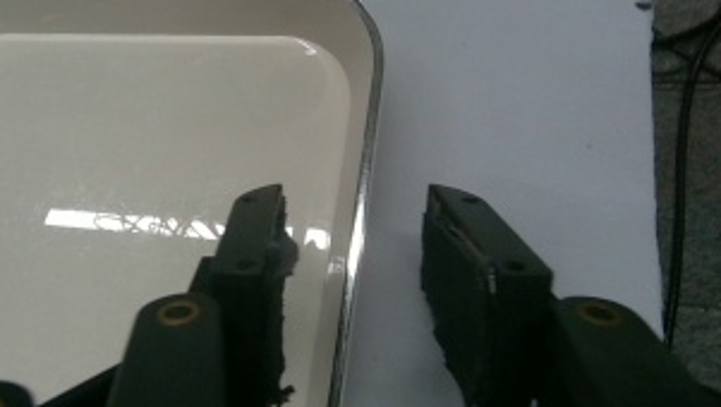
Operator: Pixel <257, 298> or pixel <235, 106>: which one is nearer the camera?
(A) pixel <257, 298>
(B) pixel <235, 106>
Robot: (A)
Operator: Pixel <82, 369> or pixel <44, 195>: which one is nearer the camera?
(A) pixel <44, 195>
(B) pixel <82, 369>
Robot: (B)
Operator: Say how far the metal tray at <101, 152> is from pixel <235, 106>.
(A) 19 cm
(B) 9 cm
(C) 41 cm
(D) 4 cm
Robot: (D)
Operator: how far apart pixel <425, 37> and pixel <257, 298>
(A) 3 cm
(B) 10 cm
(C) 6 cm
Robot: (B)
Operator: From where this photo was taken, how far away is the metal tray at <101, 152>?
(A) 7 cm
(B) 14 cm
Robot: (B)
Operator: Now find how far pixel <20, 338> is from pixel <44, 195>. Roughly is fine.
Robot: 4 cm.
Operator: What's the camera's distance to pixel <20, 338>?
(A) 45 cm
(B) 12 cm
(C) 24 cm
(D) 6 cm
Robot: (B)
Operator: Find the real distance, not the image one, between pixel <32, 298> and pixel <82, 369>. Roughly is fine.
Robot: 3 cm.
